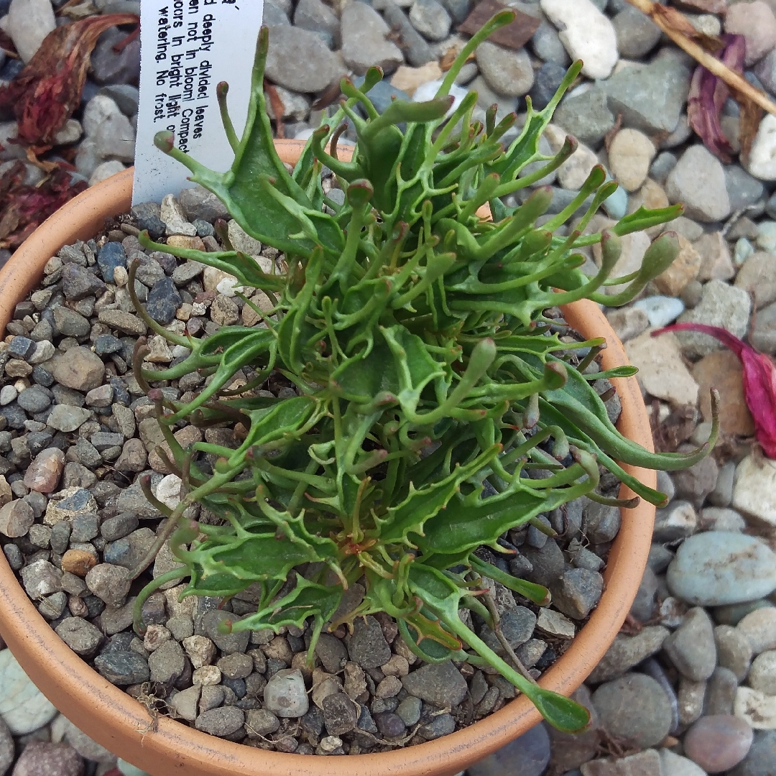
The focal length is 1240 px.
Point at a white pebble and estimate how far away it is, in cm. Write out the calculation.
Position in the image: (660, 310)
Edges: (633, 306), (684, 311)
Size in pixels = sqrt((684 - 633)^2 + (311 - 306)^2) = 51 px
Physical size: about 1.3 cm
Distance = focal length * physical size / size in pixels = 1240 * 1.3 / 51 = 31.6 cm
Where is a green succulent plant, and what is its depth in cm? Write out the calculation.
Position in the image: (395, 376)
Edges: (308, 652), (504, 11)
Size in pixels = sqrt((504 - 308)^2 + (652 - 11)^2) = 670 px
Physical size: about 11.0 cm
Distance = focal length * physical size / size in pixels = 1240 * 11.0 / 670 = 20.4 cm
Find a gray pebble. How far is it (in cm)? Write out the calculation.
Position in the image: (634, 709)
Edges: (599, 687), (667, 731)
Size in pixels = sqrt((667 - 599)^2 + (731 - 687)^2) = 81 px
Physical size: about 1.8 cm
Distance = focal length * physical size / size in pixels = 1240 * 1.8 / 81 = 27.6 cm
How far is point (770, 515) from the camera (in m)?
0.299
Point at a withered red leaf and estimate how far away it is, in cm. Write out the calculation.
Position in the image: (715, 98)
Edges: (705, 146), (726, 34)
Size in pixels = sqrt((726 - 705)^2 + (146 - 34)^2) = 114 px
Physical size: about 3.1 cm
Distance = focal length * physical size / size in pixels = 1240 * 3.1 / 114 = 33.7 cm
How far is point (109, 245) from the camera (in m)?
0.258
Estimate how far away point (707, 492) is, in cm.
30.1
